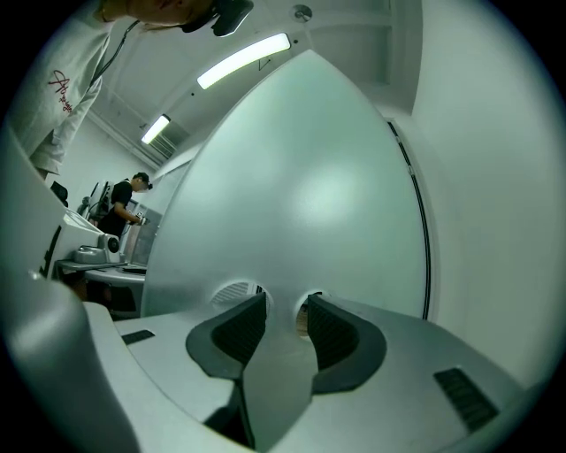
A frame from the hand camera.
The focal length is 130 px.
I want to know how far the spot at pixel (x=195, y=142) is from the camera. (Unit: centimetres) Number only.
216
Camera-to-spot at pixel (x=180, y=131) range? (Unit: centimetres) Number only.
266
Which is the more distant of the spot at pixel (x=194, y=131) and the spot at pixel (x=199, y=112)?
spot at pixel (x=194, y=131)
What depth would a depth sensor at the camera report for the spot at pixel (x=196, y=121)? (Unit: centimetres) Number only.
243
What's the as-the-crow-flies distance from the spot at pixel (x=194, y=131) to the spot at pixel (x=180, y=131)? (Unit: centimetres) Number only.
48
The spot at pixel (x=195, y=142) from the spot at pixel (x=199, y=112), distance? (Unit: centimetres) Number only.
91
